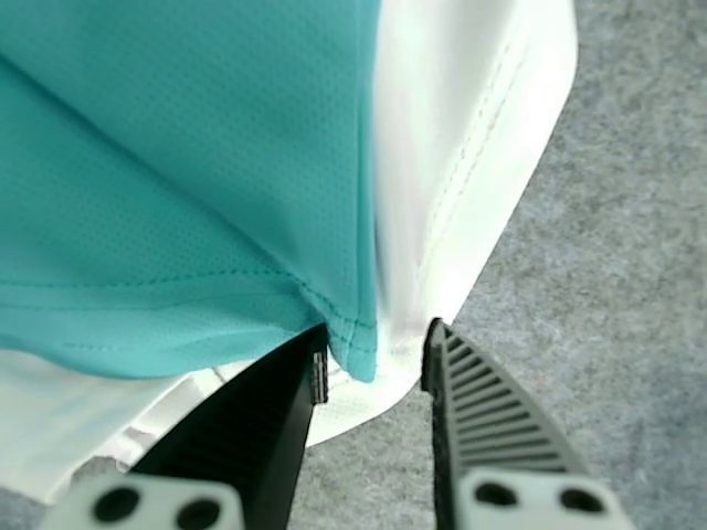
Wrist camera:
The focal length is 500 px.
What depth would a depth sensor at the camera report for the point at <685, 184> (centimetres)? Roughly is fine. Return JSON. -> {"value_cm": 13}
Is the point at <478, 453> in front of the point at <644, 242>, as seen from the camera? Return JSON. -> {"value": true}
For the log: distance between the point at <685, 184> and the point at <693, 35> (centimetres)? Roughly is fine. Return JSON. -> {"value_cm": 4}
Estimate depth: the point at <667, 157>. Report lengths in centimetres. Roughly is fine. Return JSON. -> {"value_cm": 13}
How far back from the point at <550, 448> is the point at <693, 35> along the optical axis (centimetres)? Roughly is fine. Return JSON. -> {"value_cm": 3}
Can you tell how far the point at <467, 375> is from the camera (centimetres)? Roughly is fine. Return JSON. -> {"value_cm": 10}
